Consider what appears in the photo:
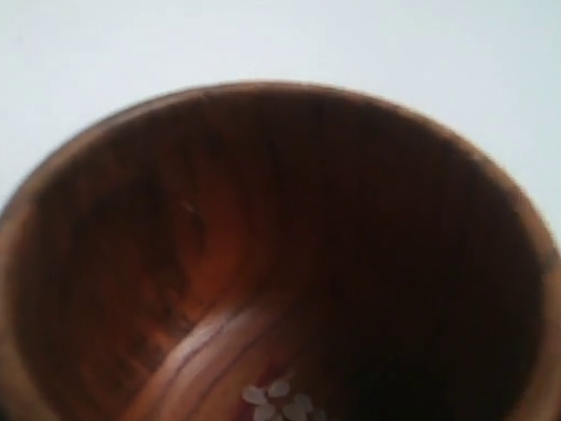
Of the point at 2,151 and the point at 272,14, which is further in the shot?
the point at 272,14

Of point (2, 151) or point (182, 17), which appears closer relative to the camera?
point (2, 151)

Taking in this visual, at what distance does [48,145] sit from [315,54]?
4.91 inches

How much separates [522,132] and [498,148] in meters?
0.017

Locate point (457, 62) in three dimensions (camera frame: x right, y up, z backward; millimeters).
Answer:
(79, 67, -250)

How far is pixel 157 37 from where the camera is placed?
25.9 centimetres

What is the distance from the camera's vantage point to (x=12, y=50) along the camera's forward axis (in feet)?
0.806

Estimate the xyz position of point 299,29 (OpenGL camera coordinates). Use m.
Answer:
(0.009, 0.089, -0.269)

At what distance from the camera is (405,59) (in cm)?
25.1

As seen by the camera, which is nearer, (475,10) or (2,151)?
(2,151)

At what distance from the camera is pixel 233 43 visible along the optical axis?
25.7 centimetres

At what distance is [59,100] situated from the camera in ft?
0.720

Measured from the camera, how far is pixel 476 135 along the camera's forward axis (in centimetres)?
21.2

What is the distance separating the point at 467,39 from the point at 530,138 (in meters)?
0.077

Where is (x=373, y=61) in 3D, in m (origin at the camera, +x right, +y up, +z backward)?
(0.042, 0.067, -0.249)

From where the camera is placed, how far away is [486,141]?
21.0 centimetres

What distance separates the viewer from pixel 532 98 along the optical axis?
0.759 ft

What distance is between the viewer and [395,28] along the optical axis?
0.272m

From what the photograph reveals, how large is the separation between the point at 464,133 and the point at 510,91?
0.133 ft

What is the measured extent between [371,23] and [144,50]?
113 mm

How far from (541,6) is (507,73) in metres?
0.077
